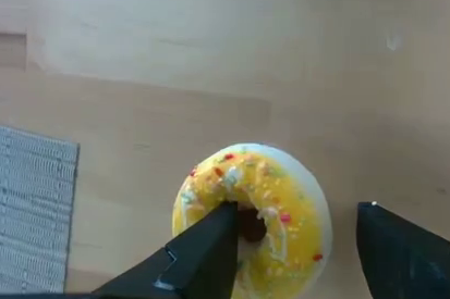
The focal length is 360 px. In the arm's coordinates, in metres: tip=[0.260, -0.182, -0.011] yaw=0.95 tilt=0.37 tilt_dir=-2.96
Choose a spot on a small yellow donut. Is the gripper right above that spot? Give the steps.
Small yellow donut: at (251, 222)
Spot straight below the gripper: (306, 222)
Offset right in the picture ≈ -0.014 m
Offset up in the picture ≈ 0.002 m
Picture right, in the arm's axes = (cos(yaw), sin(yaw)) = (cos(0.95), sin(0.95)) = (0.582, 0.813)
Picture up, in the arm's axes = (-sin(yaw), cos(yaw)) = (-0.813, 0.582)
Move = offset right × picture right + offset up × picture up = -0.014 × (0.582, 0.813) + 0.002 × (-0.813, 0.582) = (-0.010, -0.010) m
Goal = tip + move = (0.260, -0.182) + (-0.010, -0.010) = (0.250, -0.192) m
Length of the move = √((-0.010)² + (-0.010)²) = 0.014 m
Lined up (within 0.02 m)? 0.014 < 0.02, so yes
